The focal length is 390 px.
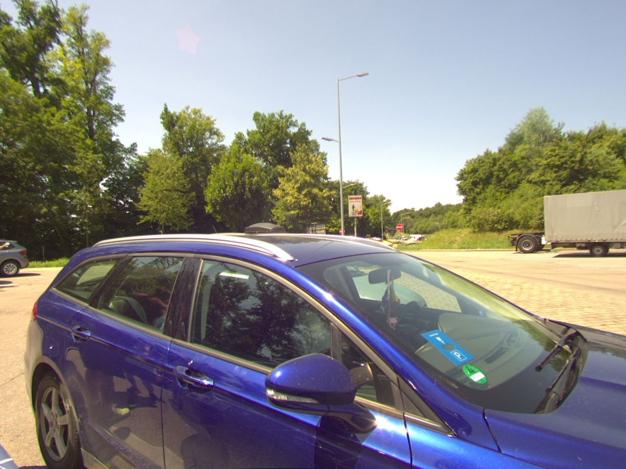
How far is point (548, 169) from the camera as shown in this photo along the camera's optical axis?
39637 millimetres

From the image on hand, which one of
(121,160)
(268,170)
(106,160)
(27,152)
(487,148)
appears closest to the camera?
(27,152)

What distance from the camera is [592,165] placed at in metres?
36.2

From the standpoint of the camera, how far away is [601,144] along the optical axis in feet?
137

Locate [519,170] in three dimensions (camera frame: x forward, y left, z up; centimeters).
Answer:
(5042, -2532, 767)

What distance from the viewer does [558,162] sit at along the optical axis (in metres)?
37.6

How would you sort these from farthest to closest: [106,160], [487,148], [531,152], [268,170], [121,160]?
[268,170]
[487,148]
[531,152]
[121,160]
[106,160]

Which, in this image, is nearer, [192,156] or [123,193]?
[123,193]

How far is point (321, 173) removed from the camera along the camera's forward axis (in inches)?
965

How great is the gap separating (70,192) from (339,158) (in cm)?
1845

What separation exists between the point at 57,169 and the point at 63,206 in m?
2.87

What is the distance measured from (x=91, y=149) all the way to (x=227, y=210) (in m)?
12.1

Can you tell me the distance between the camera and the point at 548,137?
43.8 m

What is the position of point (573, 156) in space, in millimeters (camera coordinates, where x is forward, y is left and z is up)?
(36900, -23174, 6807)

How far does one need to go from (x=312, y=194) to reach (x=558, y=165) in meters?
27.8

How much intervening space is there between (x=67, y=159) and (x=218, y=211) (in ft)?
40.8

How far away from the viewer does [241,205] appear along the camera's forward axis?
34.7 meters

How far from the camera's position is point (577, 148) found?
37984mm

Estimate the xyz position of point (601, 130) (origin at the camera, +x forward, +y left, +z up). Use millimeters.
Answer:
(42190, -29155, 10306)

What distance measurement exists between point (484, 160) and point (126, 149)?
1653 inches

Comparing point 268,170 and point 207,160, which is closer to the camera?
point 207,160

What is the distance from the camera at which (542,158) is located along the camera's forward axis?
45.6m
